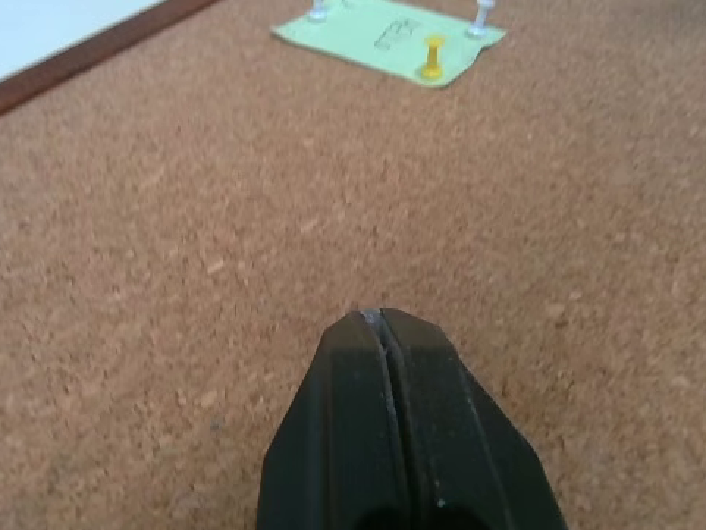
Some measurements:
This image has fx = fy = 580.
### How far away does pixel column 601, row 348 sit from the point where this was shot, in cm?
Approximately 12.0 centimetres.

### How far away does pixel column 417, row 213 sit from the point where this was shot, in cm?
Approximately 14.9 centimetres.

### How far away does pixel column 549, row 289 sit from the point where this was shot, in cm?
Approximately 13.1 centimetres.

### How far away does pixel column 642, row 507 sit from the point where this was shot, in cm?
Approximately 9.8 centimetres.

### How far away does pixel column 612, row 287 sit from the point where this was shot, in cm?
Approximately 13.2 centimetres.

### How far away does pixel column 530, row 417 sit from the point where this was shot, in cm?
Approximately 11.0 centimetres.

